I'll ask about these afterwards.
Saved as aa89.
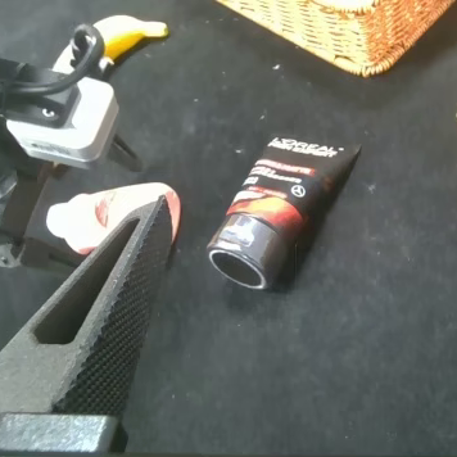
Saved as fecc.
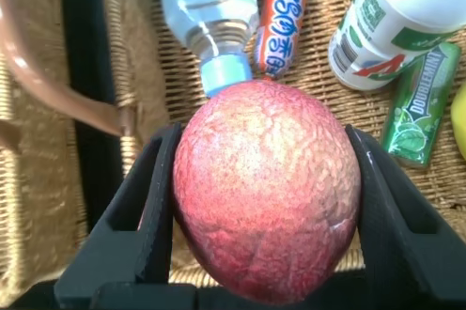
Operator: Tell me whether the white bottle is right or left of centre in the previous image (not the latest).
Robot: left
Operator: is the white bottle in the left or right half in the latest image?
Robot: right
